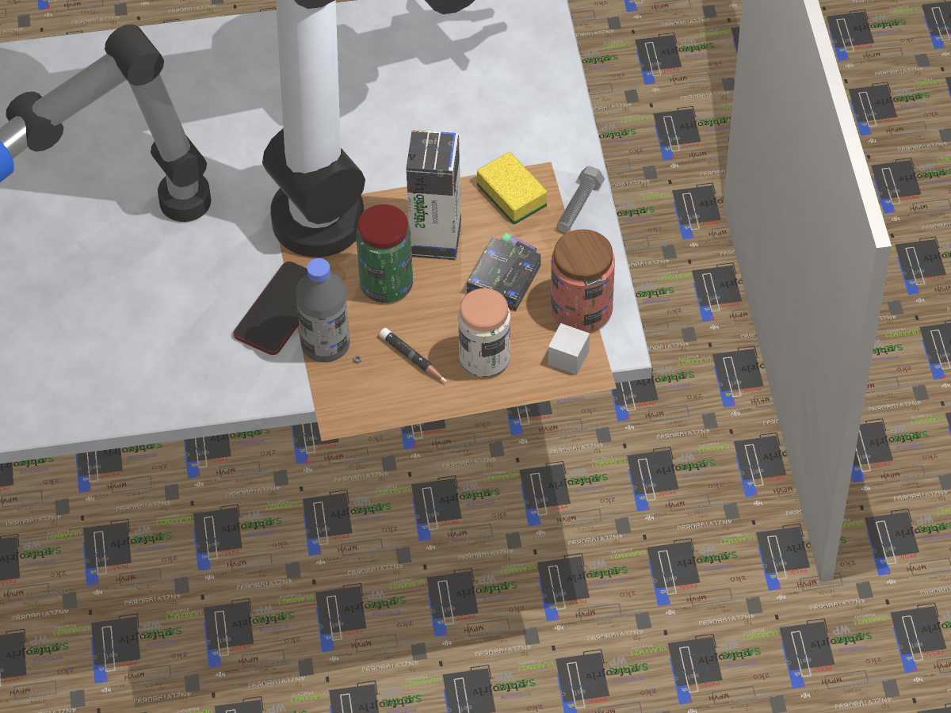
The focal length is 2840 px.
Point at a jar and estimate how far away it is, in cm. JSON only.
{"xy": [582, 280], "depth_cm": 379.6}
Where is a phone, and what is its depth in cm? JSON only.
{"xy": [273, 312], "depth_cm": 391.0}
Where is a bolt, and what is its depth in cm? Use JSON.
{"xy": [580, 196], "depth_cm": 400.2}
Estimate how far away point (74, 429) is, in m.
3.811
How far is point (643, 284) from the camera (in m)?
4.726
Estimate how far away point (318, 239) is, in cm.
394.9
